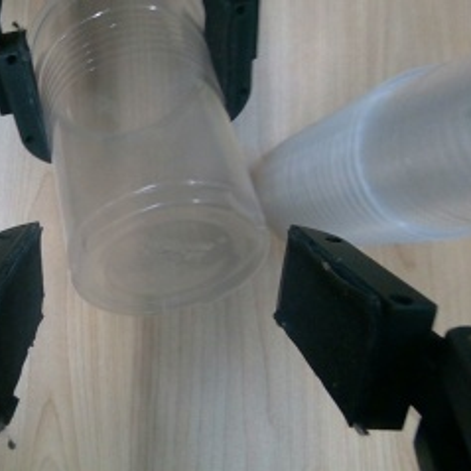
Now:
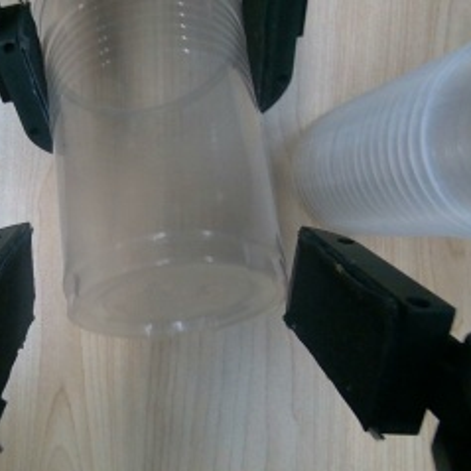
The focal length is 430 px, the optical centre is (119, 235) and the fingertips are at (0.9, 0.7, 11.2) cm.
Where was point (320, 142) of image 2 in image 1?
[278, 167]
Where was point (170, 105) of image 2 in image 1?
[152, 121]
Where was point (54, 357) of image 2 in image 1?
[42, 369]
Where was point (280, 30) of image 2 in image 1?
[239, 50]
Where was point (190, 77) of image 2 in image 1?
[168, 94]
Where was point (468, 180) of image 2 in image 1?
[396, 193]
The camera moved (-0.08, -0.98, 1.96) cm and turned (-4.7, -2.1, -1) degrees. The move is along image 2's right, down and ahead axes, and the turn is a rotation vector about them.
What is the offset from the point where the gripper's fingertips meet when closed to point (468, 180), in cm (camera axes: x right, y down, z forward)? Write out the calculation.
In image 1: (396, 193)
Lens distortion: small
With the camera's turn undone = (396, 193) rotated by (4.7, 2.1, 1) degrees = (423, 161)
Disparity in x = 423 - 468 = -45 px
Pixels from centre = 423 - 119 = 304 px
Depth = (focal length * move right - pixels from centre * move ahead) / disparity = (430 * (-0.08) - 304 * 1.96) / (-45) = (-34.4 - 595.84) / (-45) = -630.24 / (-45) = 14.0 cm
Right of the camera = (x - centre x) * depth / focal length = (468 - 119) * 14.0 / 430 = 11.4 cm
Down from the camera = (y - centre y) * depth / focal length = (180 - 235) * 14.0 / 430 = -1.8 cm
From the fingertips = (right, down, depth) - fingertips = (11.4, -1.8, 14.0) - (0.9, 0.7, 11.2) = (10.5, -2.5, 2.8) cm
Is that point where the fingertips would close? no
